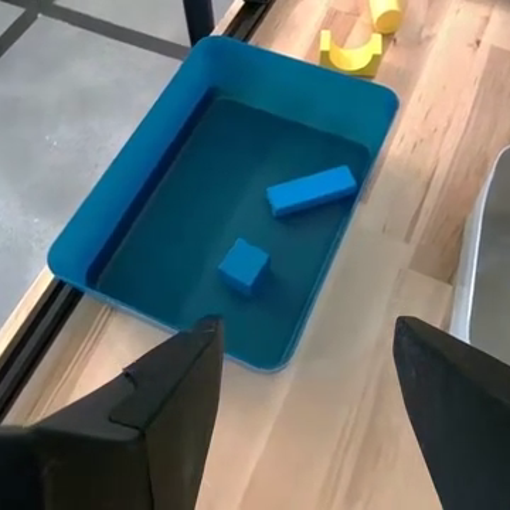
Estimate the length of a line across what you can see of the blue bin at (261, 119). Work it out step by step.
True size ≈ 24.9 cm
Edge pixels: (161, 323), (281, 55)
Size in pixels = √((281 − 161)² + (323 − 55)²) = 294 px
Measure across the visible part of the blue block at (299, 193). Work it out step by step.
True size ≈ 7.7 cm
Edge pixels: (269, 203), (353, 178)
Size in pixels = √((353 − 269)² + (203 − 178)²) = 88 px
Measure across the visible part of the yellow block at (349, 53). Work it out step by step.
True size ≈ 6.0 cm
Edge pixels: (320, 51), (381, 56)
Size in pixels = √((381 − 320)² + (56 − 51)²) = 61 px
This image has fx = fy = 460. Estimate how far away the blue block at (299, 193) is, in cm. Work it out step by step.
Depth = focal length × true size ÷ size in pixels = 460 × 7.7 ÷ 88 = 40.2 cm
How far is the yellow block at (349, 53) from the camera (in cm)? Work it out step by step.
Depth = focal length × true size ÷ size in pixels = 460 × 6.0 ÷ 61 = 45.2 cm
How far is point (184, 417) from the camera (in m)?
0.074
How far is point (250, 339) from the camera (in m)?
0.358
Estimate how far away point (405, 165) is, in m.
0.427
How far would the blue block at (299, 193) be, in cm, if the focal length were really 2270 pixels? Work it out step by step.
Depth = focal length × true size ÷ size in pixels = 2270 × 7.7 ÷ 88 = 198.6 cm
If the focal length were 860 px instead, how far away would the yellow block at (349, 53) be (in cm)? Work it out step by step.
Depth = focal length × true size ÷ size in pixels = 860 × 6.0 ÷ 61 = 84.6 cm
